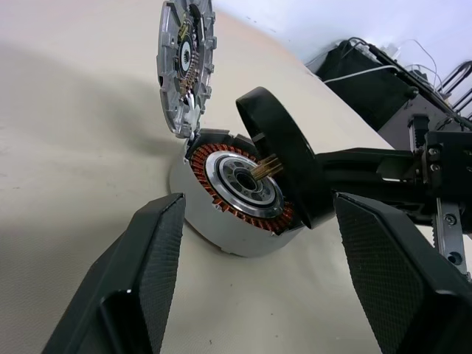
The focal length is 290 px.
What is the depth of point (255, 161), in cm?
21.9
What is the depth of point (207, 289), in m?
0.14
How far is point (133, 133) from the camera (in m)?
0.20
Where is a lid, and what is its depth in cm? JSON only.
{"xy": [276, 134], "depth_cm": 15.1}
